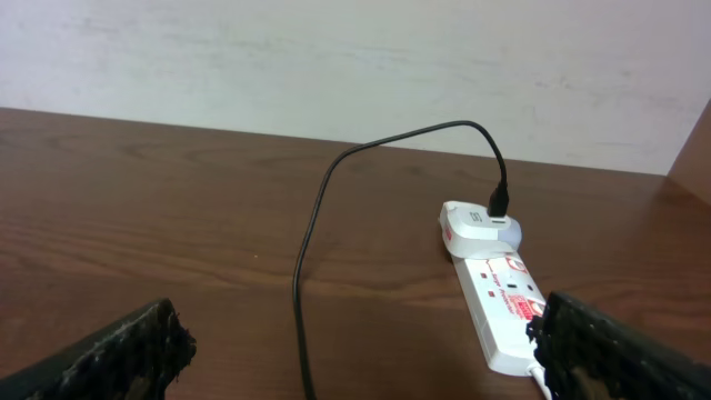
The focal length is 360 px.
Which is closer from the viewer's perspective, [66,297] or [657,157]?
[66,297]

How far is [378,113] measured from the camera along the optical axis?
590 millimetres

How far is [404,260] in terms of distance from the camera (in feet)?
1.21

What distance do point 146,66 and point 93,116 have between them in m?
0.14

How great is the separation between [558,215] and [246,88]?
0.50 m

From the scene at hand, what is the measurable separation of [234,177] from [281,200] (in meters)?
0.09

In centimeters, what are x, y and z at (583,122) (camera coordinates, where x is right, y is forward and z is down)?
(38.3, 59.1, -12.5)

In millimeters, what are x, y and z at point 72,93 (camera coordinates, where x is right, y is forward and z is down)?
(-456, 582, -170)

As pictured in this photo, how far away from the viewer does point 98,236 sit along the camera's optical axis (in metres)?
0.35

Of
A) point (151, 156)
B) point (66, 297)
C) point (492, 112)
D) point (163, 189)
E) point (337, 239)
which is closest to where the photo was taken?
point (66, 297)

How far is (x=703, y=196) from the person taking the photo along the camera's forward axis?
57.5cm

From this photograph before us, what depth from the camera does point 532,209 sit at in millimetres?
492

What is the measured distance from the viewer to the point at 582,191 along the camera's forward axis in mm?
553

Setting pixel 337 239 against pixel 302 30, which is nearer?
pixel 337 239

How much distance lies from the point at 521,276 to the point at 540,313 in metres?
0.04

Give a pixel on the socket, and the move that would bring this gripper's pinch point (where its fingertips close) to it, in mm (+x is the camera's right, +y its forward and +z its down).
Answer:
(501, 300), offset (125, 204, 50)

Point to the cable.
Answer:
[299, 267]

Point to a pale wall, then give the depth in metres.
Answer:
[356, 67], 0.554 metres

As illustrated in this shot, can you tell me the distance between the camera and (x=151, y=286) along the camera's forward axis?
307 millimetres

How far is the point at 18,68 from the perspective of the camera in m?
0.56
